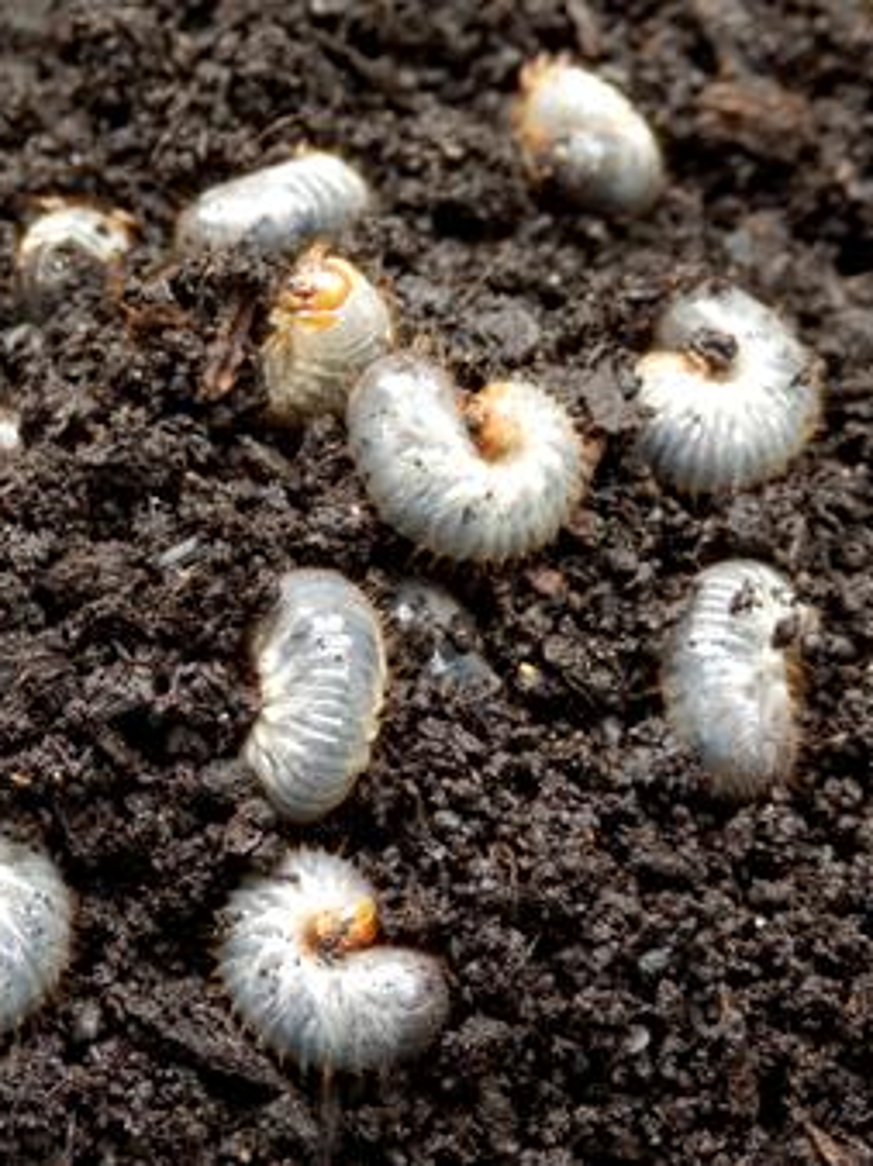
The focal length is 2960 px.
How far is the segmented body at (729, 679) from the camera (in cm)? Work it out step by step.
Opposite edges: (752, 559), (719, 793)
True span ≈ 2.3 cm
Span in the image = √((752 − 719)² + (793 − 559)²) = 236 px
Distance = focal length × true span ÷ span in the image = 2960 × 2.3 ÷ 236 = 28.8 cm
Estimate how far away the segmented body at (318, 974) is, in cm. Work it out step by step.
Opposite edges: (244, 882), (401, 1062)
True span ≈ 2.1 cm
Span in the image = √((401 − 244)² + (1062 − 882)²) = 239 px
Distance = focal length × true span ÷ span in the image = 2960 × 2.1 ÷ 239 = 26.0 cm
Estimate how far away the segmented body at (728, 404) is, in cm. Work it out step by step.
Opposite edges: (728, 287), (728, 494)
True span ≈ 2.2 cm
Span in the image = 494 − 287 = 207 px
Distance = focal length × true span ÷ span in the image = 2960 × 2.2 ÷ 207 = 31.5 cm
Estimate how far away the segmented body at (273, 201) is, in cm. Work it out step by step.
Opposite edges: (179, 241), (360, 173)
True span ≈ 2.2 cm
Span in the image = √((360 − 179)² + (241 − 173)²) = 193 px
Distance = focal length × true span ÷ span in the image = 2960 × 2.2 ÷ 193 = 33.7 cm
